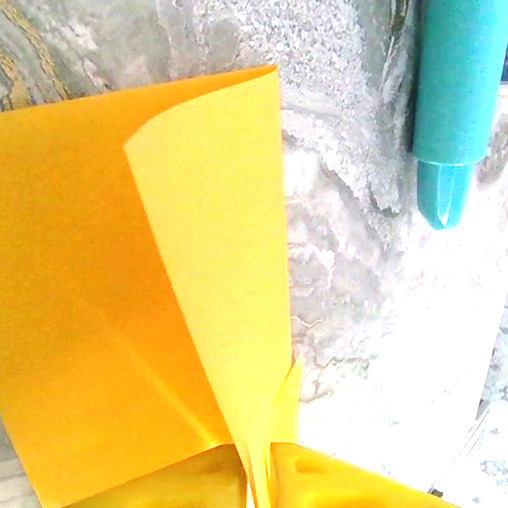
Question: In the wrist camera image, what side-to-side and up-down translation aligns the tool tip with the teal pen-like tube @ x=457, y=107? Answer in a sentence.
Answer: Move 8.4 centimetres to the right and 5.6 centimetres up to align with the teal pen-like tube @ x=457, y=107.

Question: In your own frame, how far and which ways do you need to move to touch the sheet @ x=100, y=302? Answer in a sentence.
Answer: I'd say 3.4 centimetres to the left, 2.5 centimetres up and 2.3 centimetres forward.

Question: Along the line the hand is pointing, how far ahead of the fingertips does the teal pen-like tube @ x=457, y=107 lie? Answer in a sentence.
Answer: I'd say 14.3 centimetres.

